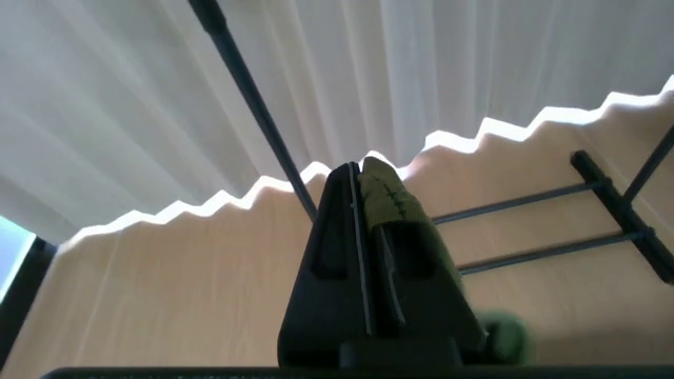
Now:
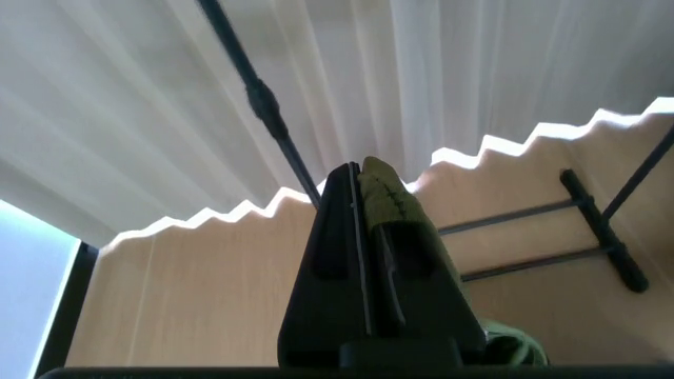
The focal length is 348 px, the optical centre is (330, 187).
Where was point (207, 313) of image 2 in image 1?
[170, 315]
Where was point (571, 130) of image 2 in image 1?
[581, 114]
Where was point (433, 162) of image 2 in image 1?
[427, 146]
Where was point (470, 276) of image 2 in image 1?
[473, 267]
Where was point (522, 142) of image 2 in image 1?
[526, 126]
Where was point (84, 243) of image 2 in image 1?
[40, 239]
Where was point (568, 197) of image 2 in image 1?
[581, 181]
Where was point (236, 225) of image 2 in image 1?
[210, 219]
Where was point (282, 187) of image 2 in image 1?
[262, 176]
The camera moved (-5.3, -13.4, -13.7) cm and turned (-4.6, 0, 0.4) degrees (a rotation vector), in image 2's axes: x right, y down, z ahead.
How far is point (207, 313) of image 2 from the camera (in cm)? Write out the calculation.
Same point in image 1: (170, 315)
Lens distortion: small
Corrected for the turn = (170, 315) rotated by (4.6, 0, -0.4) degrees = (175, 285)
Shift in x = 175 − 207 = -32 px
Pixels from centre = 175 − 330 = -155 px
Depth = (focal length × move right − pixels from centre × move ahead) / shift = (348 × (-5.3) − (-155) × (-13.7)) / (-32) = (-1844.4 − 2123.5) / (-32) = -3967.9 / (-32) = 124.0 cm
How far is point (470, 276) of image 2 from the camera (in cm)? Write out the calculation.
Same point in image 1: (473, 267)
Lens distortion: small
Corrected for the turn = (473, 267) rotated by (4.6, 0, -0.4) degrees = (471, 237)
Shift in y = 237 − 276 = -39 px
Pixels from centre = 237 − 187 = 50 px
Depth = (focal length × move down − pixels from centre × move ahead) / shift = (348 × (-13.4) − 50 × (-13.7)) / (-39) = (-4663.2 − (-685)) / (-39) = -3978.2 / (-39) = 102.0 cm
